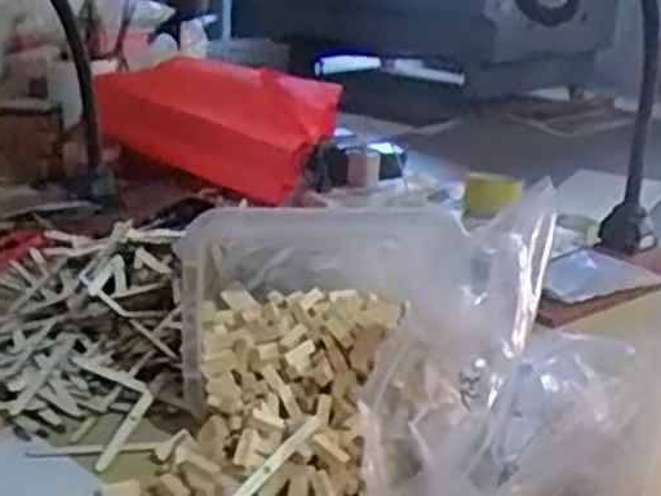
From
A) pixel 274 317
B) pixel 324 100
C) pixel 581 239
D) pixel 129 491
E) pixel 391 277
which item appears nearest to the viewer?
pixel 129 491

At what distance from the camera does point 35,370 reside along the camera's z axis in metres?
0.789

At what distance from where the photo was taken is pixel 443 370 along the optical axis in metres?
0.710

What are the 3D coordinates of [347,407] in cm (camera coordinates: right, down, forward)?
(1.4, 12.8, 74.7)

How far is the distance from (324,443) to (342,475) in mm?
29

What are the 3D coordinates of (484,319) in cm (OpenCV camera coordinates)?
(11.1, 5.2, 67.4)

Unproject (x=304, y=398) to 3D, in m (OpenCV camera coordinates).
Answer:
(-0.022, 0.123, 0.759)

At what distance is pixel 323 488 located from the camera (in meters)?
0.678

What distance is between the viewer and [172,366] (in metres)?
0.808

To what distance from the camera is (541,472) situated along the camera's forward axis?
0.647 meters

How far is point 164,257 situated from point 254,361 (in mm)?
187

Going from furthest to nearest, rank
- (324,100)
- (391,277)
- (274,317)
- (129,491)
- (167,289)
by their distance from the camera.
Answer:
(324,100)
(391,277)
(167,289)
(274,317)
(129,491)

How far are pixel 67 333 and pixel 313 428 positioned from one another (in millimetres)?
266

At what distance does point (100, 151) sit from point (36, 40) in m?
0.319

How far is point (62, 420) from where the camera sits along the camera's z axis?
750 mm

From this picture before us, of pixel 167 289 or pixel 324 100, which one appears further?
pixel 324 100

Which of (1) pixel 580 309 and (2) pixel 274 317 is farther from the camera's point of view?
(1) pixel 580 309

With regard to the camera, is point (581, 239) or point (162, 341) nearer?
point (162, 341)

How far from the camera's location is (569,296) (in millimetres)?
1080

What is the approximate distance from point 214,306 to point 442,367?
24.4cm

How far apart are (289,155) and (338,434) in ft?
3.040

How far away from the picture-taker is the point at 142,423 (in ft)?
2.527

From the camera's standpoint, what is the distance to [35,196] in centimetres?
125.2
